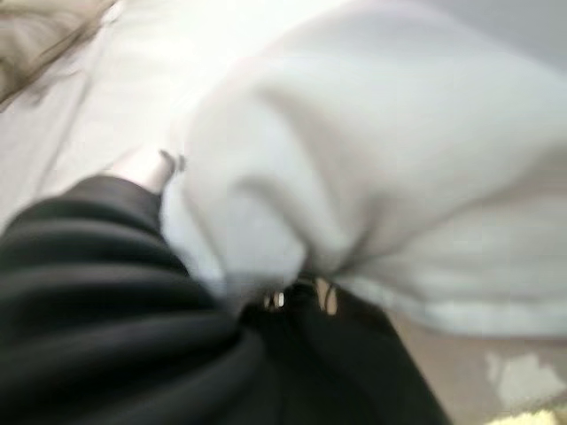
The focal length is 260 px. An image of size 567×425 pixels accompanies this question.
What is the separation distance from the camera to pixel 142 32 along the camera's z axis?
0.435 m

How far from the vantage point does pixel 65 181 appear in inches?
15.61

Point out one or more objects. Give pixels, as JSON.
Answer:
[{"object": "cloth", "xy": [354, 177]}]

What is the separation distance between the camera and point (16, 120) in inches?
20.39

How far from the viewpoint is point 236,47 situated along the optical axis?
14.15 inches
